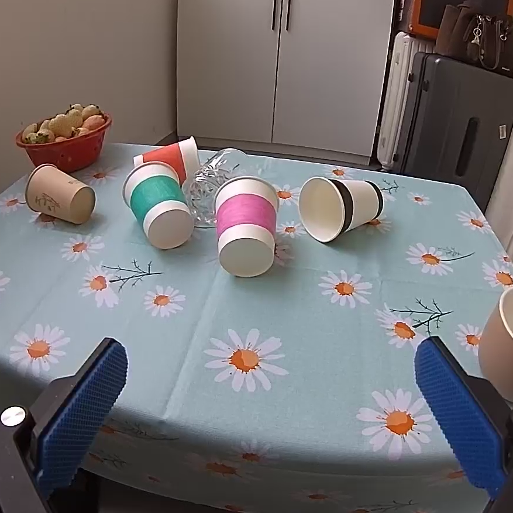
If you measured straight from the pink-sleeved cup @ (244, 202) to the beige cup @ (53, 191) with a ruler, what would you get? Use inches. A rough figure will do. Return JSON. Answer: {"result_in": 10}
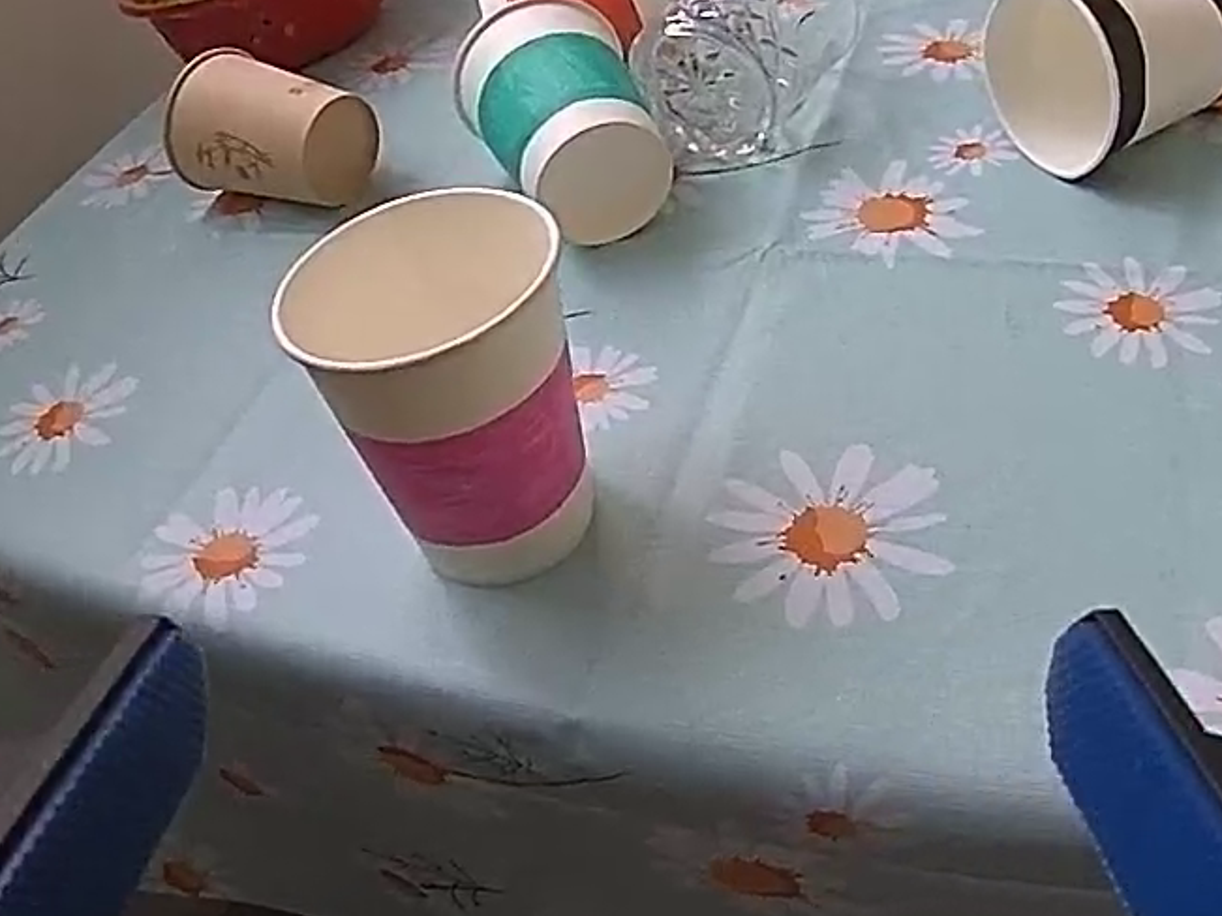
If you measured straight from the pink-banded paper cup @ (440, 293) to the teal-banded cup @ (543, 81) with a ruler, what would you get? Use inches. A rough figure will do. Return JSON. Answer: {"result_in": 6}
